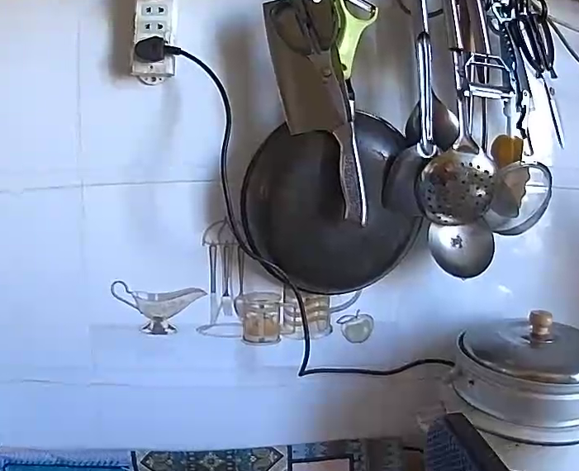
depth separation the metal pot at (536, 383) to the point at (138, 346): 16.9cm
proximity winner the point at (519, 406) vs the point at (513, 227): the point at (519, 406)
closer to camera (the point at (123, 32) vs the point at (557, 220)): the point at (123, 32)
the point at (190, 185) distance to camera: 67.3cm
the point at (26, 439) depth value: 69.7cm
